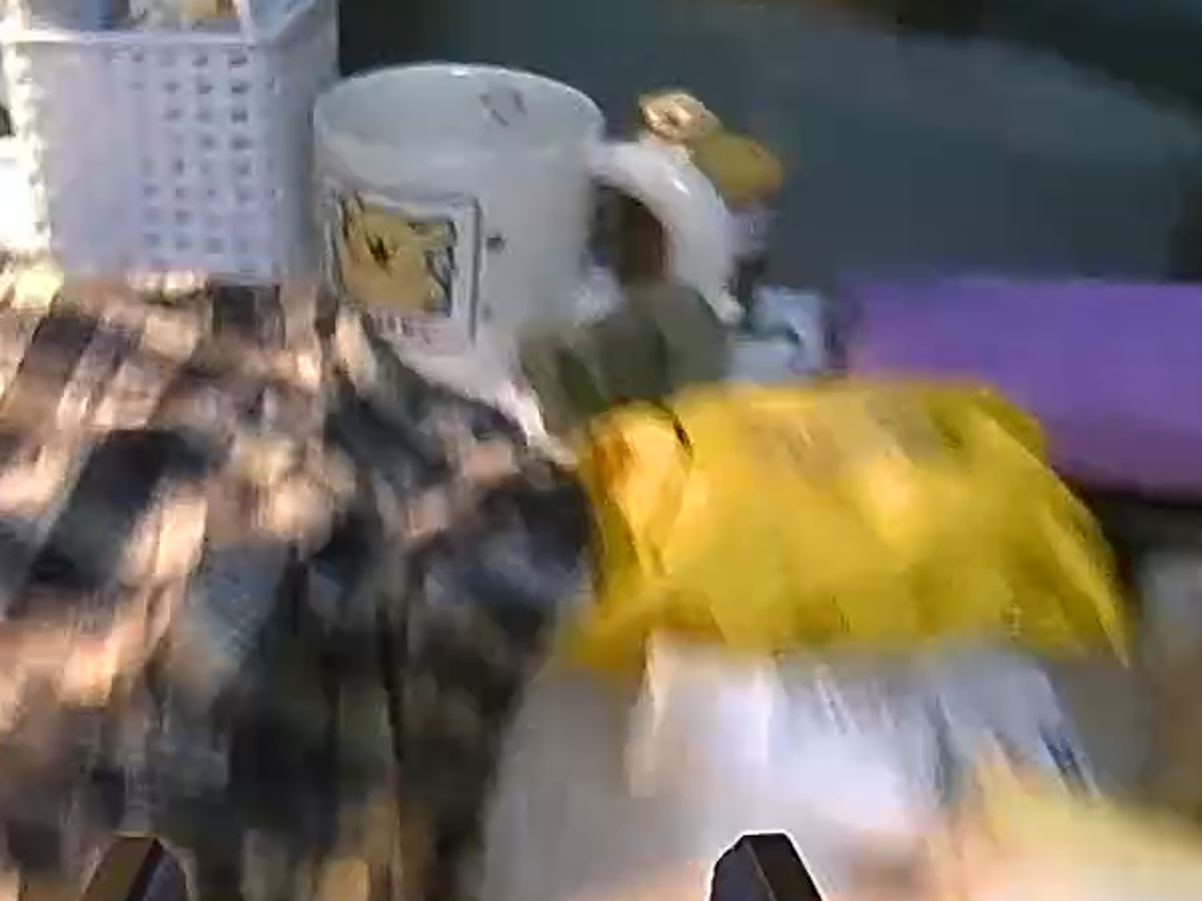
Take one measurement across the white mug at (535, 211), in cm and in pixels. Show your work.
True size ≈ 13.1 cm
Endpoints: (320, 211), (727, 211)
Size in pixels = 727 − 320 = 407 px
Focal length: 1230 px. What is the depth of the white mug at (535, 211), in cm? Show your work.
Distance from the camera = focal length × true size / size in pixels = 1230 × 13.1 / 407 = 39.6 cm
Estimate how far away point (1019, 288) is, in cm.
41.5
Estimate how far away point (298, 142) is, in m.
0.387
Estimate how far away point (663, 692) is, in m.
0.257
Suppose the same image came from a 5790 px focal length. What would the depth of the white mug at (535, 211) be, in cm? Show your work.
Distance from the camera = focal length × true size / size in pixels = 5790 × 13.1 / 407 = 186.4 cm
